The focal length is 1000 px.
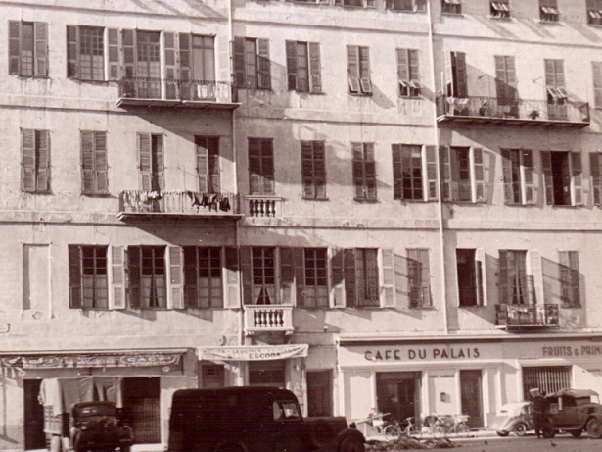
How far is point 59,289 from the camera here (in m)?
31.4

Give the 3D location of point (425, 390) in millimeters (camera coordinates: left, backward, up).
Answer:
(-4344, -35159, -5749)

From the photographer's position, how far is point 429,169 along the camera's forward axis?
3641 cm

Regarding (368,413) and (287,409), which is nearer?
(287,409)

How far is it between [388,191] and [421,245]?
2272 mm

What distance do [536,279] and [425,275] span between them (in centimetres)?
447

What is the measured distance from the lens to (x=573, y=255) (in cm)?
3796

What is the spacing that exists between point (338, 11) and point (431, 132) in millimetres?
5527

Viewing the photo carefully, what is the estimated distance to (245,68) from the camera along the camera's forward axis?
34.6 m

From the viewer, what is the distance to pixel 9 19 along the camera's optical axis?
1251 inches

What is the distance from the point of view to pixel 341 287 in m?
34.8

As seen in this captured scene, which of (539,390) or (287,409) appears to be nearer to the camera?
(287,409)

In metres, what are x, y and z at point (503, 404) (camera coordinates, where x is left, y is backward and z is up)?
(-7.19, -35.75, -6.32)

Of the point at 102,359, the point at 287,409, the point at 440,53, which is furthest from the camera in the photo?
the point at 440,53

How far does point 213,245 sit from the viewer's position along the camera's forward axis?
1316 inches

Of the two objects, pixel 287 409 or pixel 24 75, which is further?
pixel 24 75

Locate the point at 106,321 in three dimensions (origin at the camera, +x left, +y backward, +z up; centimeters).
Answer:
(621, -3187, -303)

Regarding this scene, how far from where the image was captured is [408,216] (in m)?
36.0

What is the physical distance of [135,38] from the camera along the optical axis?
33.2 m

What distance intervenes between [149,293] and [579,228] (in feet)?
54.5

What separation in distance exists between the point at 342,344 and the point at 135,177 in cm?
901

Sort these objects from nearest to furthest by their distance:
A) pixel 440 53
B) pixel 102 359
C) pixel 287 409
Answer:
pixel 287 409 < pixel 102 359 < pixel 440 53

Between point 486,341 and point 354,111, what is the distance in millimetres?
9487
